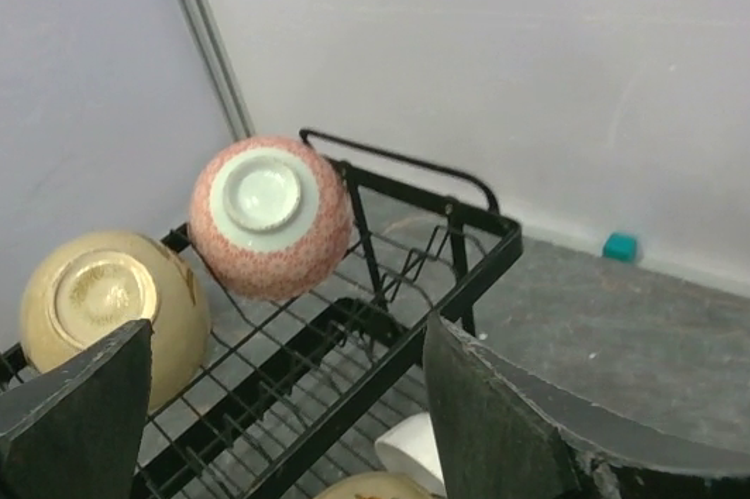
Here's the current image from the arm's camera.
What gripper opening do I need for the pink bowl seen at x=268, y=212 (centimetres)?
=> 10 centimetres.
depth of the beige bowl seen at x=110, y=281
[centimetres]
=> 34 centimetres.
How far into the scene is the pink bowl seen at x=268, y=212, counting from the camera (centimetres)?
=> 37 centimetres.
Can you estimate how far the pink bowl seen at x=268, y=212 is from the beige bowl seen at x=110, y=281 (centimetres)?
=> 10 centimetres.
